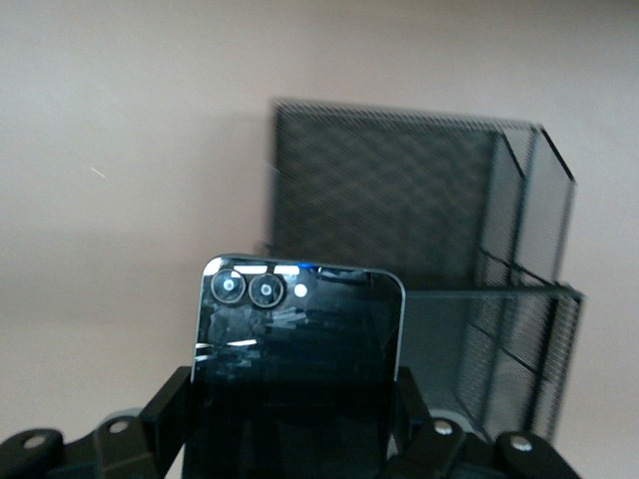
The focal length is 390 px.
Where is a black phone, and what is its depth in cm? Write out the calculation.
Location: (294, 376)
Endpoints: (193, 364), (393, 384)
Size in the image = sqrt((393 - 193)**2 + (384 - 364)**2) = 201 px
Real size ~ 7.2 cm
Distance = focal length * real size / size in the image = 390 * 7.2 / 201 = 14.0 cm
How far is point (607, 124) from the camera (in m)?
0.432
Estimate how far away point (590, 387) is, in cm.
50.8
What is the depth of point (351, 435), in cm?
13.7
